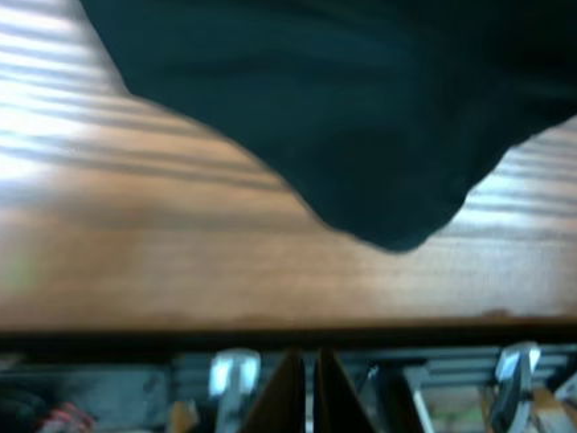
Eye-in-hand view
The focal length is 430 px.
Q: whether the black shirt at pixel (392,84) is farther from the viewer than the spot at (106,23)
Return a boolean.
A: True
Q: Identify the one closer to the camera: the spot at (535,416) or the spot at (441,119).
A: spot at (441,119)
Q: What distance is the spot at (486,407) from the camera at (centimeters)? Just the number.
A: 32.6
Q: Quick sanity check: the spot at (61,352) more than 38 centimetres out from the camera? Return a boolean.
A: False
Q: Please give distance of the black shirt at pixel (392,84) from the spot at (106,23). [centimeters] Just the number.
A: 10.5
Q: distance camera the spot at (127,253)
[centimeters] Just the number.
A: 22.0
